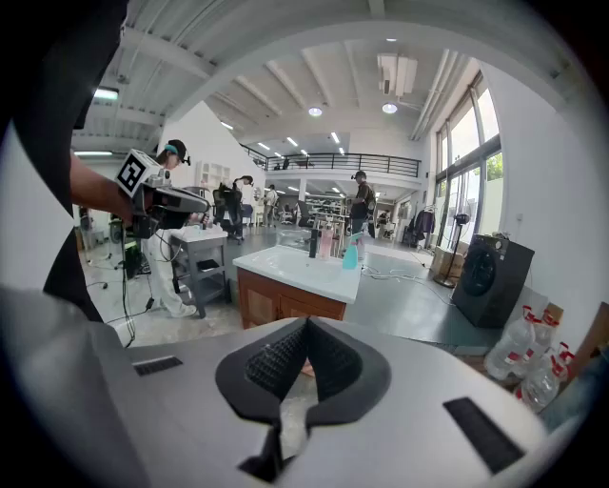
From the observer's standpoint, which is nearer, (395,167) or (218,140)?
(218,140)

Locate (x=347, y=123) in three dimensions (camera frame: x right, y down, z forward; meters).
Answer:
(1.876, -5.932, 5.759)

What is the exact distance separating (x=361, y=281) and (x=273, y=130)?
895.4 centimetres

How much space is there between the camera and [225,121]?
5676mm

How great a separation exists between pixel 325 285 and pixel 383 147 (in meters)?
7.603

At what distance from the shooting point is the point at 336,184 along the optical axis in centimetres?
751.9

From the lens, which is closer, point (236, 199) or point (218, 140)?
point (236, 199)

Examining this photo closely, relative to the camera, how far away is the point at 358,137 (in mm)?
5844

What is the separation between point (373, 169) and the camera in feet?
19.632

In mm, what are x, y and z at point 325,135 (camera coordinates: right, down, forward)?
(896, -5954, 6827)

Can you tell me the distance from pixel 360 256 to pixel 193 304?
2.846 metres

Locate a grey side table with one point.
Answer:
(195, 253)

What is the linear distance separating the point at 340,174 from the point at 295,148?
3317mm

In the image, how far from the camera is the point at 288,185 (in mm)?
7798

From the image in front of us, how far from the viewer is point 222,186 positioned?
2.343 m

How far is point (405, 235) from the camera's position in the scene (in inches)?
219.25

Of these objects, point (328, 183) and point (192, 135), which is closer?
point (192, 135)

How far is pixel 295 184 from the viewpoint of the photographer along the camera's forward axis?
24.979 feet
